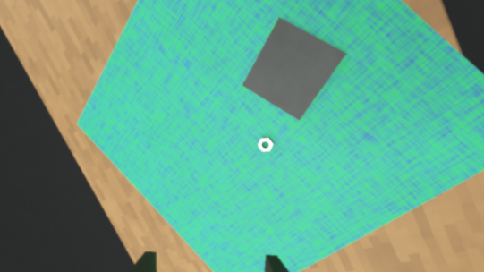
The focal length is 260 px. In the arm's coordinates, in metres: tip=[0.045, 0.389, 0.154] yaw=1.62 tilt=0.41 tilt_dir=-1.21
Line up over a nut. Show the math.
Nut: pixel (264, 148)
Where the gripper would land: (283, 145)
Offset right in the image ≈ -0.023 m
Offset up in the image ≈ -0.005 m
Image right, in the arm's axes = (cos(yaw), sin(yaw)) = (cos(1.62), sin(1.62)) = (-0.049, 0.999)
Image up, in the arm's axes = (-sin(yaw), cos(yaw)) = (-0.999, -0.049)
Move = offset right * image right + offset up * image up = -0.023 * (-0.049, 0.999) + (-0.005) * (-0.999, -0.049) = (0.006, -0.023) m
Goal = tip + move = (0.045, 0.389) + (0.006, -0.023) = (0.051, 0.366) m
Length of the move = sqrt(0.006^2 + (-0.023)^2) = 0.024 m
Lined up to begin with (within 0.02 m)? 0.024 >= 0.02, so no
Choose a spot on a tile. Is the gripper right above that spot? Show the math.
Tile: pixel (292, 68)
Where the gripper would land: (283, 145)
Offset right in the image ≈ 0.000 m
Offset up in the image ≈ 0.092 m
Image right, in the arm's axes = (cos(yaw), sin(yaw)) = (cos(1.62), sin(1.62)) = (-0.049, 0.999)
Image up, in the arm's axes = (-sin(yaw), cos(yaw)) = (-0.999, -0.049)
Move = offset right * image right + offset up * image up = 0.000 * (-0.049, 0.999) + 0.092 * (-0.999, -0.049) = (-0.092, -0.005) m
Goal = tip + move = (0.045, 0.389) + (-0.092, -0.005) = (-0.047, 0.384) m
Length of the move = sqrt((-0.092)^2 + (-0.005)^2) = 0.092 m
Lined up (within 0.02 m)? 0.092 >= 0.02, so no
